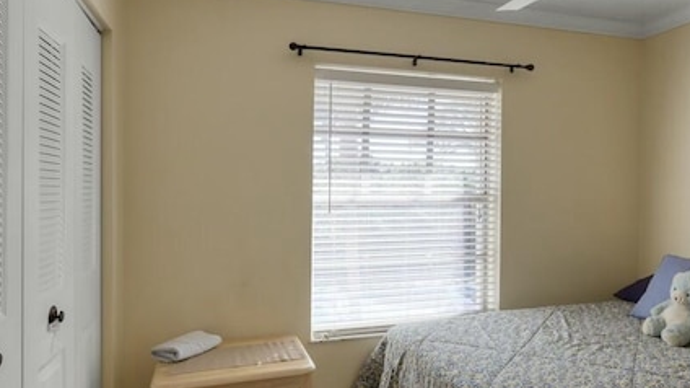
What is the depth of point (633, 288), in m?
3.240
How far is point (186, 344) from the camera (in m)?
2.432
